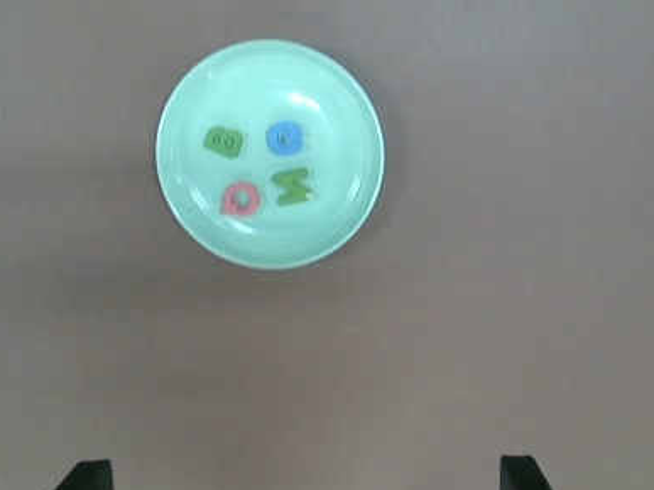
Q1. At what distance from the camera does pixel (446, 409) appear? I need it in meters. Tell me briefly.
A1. Roughly 0.647 metres.

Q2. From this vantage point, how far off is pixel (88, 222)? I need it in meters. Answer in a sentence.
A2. Its depth is about 0.616 metres.

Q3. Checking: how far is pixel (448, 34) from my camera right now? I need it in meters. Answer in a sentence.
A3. That's 0.562 metres.

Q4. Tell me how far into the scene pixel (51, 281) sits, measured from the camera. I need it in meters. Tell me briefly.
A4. 0.631 metres, roughly.

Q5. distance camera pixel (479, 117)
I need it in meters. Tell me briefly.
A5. About 0.578 metres.

